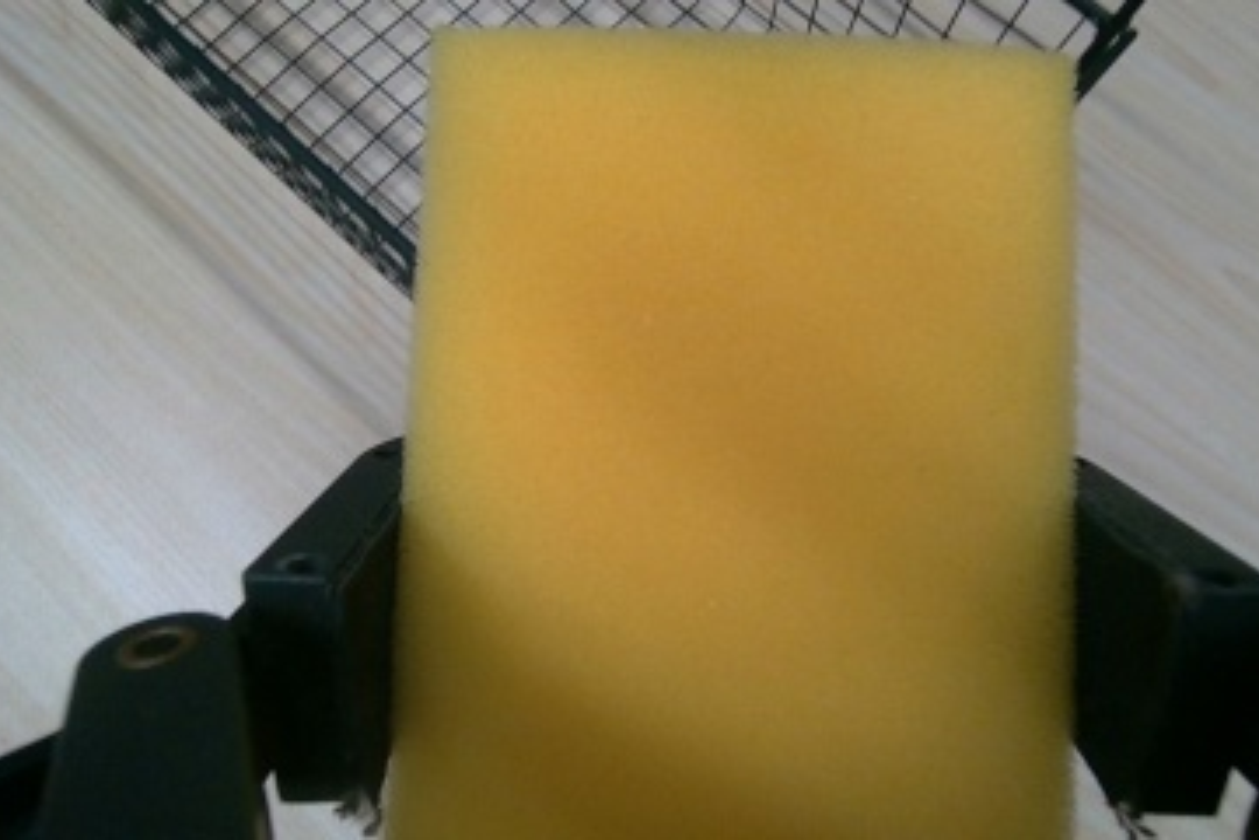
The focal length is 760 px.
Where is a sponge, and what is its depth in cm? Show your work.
Location: (739, 435)
Endpoints: (410, 433), (1071, 433)
Span in the image = 1071 - 410 = 661 px
True span ~ 6.5 cm
Depth = focal length * true span / span in the image = 760 * 6.5 / 661 = 7.5 cm
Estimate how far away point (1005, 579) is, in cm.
7.3
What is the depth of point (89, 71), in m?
0.242
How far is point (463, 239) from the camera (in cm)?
7.2
